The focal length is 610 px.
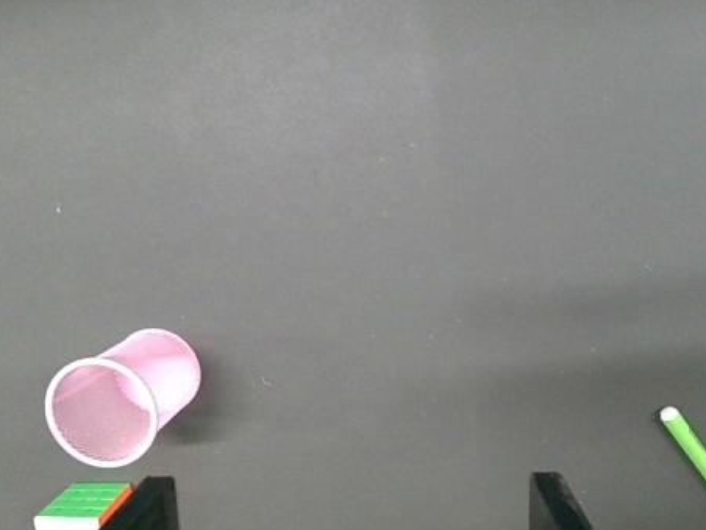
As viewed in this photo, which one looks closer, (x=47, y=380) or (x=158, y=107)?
(x=158, y=107)

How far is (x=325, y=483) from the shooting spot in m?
0.564

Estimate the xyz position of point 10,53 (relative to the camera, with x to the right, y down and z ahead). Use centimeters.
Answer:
(-29.2, -18.0, 54.0)

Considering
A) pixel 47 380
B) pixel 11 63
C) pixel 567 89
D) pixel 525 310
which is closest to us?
pixel 567 89

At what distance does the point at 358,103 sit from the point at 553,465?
35.8 cm

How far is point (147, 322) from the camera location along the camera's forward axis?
563 mm

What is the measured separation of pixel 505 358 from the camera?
1.696ft

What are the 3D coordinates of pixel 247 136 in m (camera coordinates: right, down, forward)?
(-0.088, -0.107, 0.520)

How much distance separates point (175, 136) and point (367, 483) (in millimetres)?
354

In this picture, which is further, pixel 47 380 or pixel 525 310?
pixel 47 380

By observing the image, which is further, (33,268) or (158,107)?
(33,268)

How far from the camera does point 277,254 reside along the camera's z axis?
533 mm

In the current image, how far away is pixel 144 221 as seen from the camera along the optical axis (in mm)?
547

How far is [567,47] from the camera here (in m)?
0.467

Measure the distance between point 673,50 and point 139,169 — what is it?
448 millimetres

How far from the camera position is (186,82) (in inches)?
20.46

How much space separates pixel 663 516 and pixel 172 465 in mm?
458

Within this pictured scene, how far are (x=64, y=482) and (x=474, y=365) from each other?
0.418m

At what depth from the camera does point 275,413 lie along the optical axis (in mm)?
560

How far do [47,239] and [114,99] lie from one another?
5.62 inches

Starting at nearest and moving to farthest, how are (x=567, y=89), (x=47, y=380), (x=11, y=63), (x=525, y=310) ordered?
(x=567, y=89) → (x=525, y=310) → (x=11, y=63) → (x=47, y=380)

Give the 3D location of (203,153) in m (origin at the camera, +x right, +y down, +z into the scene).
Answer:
(-0.126, -0.094, 0.528)

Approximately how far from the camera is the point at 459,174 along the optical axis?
49.7 centimetres
